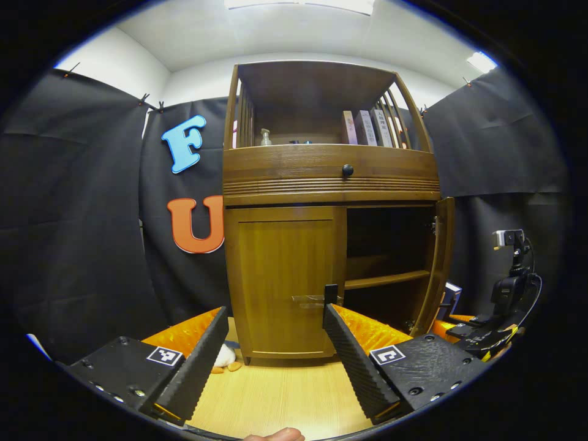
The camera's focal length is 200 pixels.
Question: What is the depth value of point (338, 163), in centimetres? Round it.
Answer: About 40 centimetres.

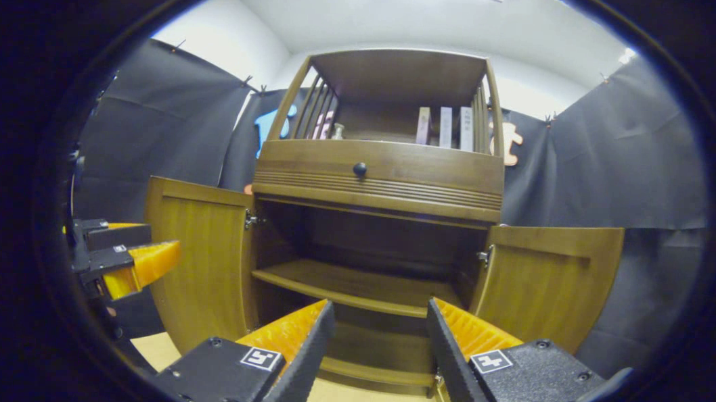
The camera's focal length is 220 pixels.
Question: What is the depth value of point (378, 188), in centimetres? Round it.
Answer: About 41 centimetres.

